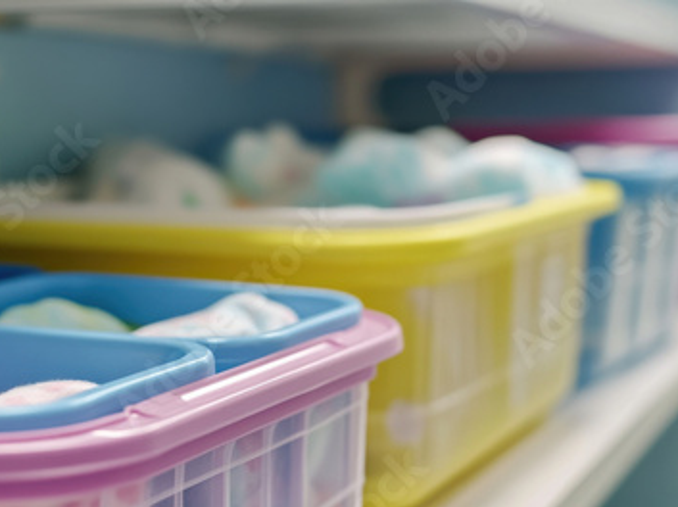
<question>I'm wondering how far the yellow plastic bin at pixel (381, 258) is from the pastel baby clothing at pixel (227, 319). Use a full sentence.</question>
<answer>The straight-line distance between the pastel baby clothing at pixel (227, 319) and the yellow plastic bin at pixel (381, 258) is 10.1 centimetres.</answer>
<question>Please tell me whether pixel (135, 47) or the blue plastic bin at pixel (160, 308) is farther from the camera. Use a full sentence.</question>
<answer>Between pixel (135, 47) and the blue plastic bin at pixel (160, 308), the object deeper in the scene is pixel (135, 47).</answer>
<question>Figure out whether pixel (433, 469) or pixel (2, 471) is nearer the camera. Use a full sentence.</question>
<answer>In this photo, of pixel (2, 471) and pixel (433, 469), the one closer to the camera is pixel (2, 471).</answer>
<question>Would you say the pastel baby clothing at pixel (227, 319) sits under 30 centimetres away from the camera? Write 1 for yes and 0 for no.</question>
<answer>0</answer>
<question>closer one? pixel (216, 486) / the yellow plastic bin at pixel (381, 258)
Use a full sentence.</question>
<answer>Between pixel (216, 486) and the yellow plastic bin at pixel (381, 258), the one more in the foreground is pixel (216, 486).</answer>
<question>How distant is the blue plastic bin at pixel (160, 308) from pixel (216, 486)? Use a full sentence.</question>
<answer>The 3D distance between pixel (216, 486) and the blue plastic bin at pixel (160, 308) comes to 15.8 centimetres.</answer>
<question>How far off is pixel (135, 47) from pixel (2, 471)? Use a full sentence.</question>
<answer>In the real scene, pixel (2, 471) and pixel (135, 47) are separated by 63.2 centimetres, point to point.</answer>
